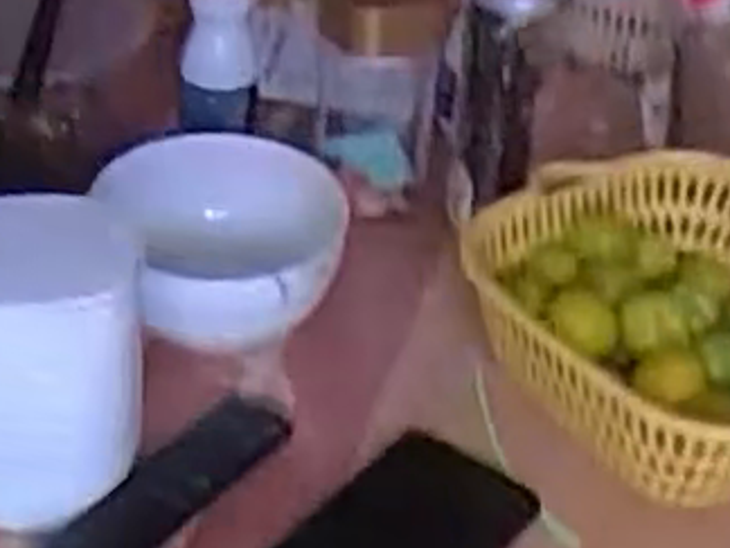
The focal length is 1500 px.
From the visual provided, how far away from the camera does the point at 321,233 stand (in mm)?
798

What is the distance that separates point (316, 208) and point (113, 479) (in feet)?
0.674

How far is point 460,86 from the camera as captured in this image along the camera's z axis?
0.937 metres

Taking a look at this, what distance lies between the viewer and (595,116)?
103.9 cm

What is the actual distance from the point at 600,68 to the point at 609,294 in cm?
30.4

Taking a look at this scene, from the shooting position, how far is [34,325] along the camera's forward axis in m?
0.600

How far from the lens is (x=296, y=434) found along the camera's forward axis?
0.724 metres

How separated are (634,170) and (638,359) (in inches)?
5.13

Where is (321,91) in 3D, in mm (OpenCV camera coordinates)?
(-30, -123, 1009)

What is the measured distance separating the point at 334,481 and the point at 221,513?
6.0 centimetres

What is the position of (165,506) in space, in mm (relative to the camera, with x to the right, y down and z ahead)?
(-89, 104, 670)

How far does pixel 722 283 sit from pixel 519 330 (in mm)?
175

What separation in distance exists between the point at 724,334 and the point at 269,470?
0.233 meters

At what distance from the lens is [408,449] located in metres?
0.718

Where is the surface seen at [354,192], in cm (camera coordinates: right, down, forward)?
(-0.6, -4.9, 90.4)

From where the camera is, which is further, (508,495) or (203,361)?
(203,361)

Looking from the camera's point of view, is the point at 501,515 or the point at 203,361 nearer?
the point at 501,515

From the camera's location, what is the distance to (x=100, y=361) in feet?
2.047

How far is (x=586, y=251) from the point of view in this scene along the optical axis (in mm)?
774

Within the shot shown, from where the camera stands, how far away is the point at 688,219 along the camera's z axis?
2.710ft
